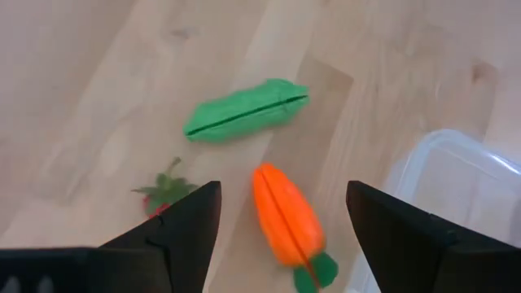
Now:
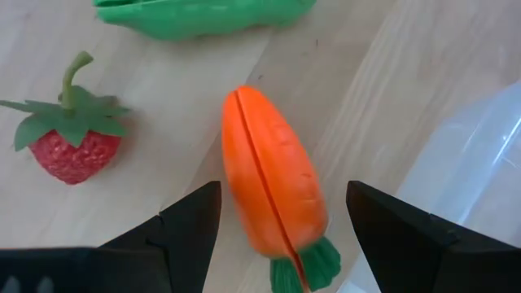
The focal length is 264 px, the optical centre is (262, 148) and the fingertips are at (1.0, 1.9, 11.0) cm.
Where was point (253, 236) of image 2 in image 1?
[278, 253]
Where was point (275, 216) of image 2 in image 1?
[293, 240]
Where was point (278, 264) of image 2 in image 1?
[297, 271]
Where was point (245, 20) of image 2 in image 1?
[260, 127]
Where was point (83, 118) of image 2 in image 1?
[173, 193]
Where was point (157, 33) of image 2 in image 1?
[214, 142]
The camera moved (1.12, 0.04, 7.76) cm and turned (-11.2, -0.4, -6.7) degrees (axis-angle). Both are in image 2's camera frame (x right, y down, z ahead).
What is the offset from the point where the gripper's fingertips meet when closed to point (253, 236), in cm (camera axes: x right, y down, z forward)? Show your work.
In image 1: (278, 253)
Lens distortion: small
With the camera's turn undone = (278, 253) rotated by (11.2, 0.4, 6.7) degrees = (270, 198)
Parallax in y = 198 − 236 = -38 px
Pixels from centre = 198 − 148 = 50 px
Depth = (focal length × move down − pixels from centre × move ahead) / parallax = (264 × 0.04 − 50 × 7.76) / (-38) = (10.56 − 388) / (-38) = -377.44 / (-38) = 9.9 cm
Right of the camera = (x − centre x) × depth / focal length = (253 − 262) × 9.9 / 264 = -0.3 cm
Down from the camera = (y − centre y) × depth / focal length = (236 − 148) × 9.9 / 264 = 3.3 cm
From the fingertips = (right, down, depth) − fingertips = (-0.3, 3.3, 9.9) − (1.0, 1.9, 11.0) = (-1.3, 1.4, -1.1) cm
Would closing now pinch that exact spot? yes
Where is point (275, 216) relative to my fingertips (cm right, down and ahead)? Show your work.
In image 1: (293, 240)
Lens distortion: small
With the camera's turn undone = (293, 240) rotated by (11.2, 0.4, 6.7) degrees = (286, 188)
Parallax in y = 188 − 216 = -28 px
Pixels from centre = 188 − 148 = 40 px
Depth = (focal length × move down − pixels from centre × move ahead) / parallax = (264 × 0.04 − 40 × 7.76) / (-28) = (10.56 − 310.4) / (-28) = -299.84 / (-28) = 10.7 cm
Right of the camera = (x − centre x) × depth / focal length = (275 − 262) × 10.7 / 264 = 0.5 cm
Down from the camera = (y − centre y) × depth / focal length = (216 − 148) × 10.7 / 264 = 2.8 cm
From the fingertips = (right, down, depth) − fingertips = (0.5, 2.8, 10.7) − (1.0, 1.9, 11.0) = (-0.5, 0.9, -0.3) cm
Would closing now pinch that exact spot? yes
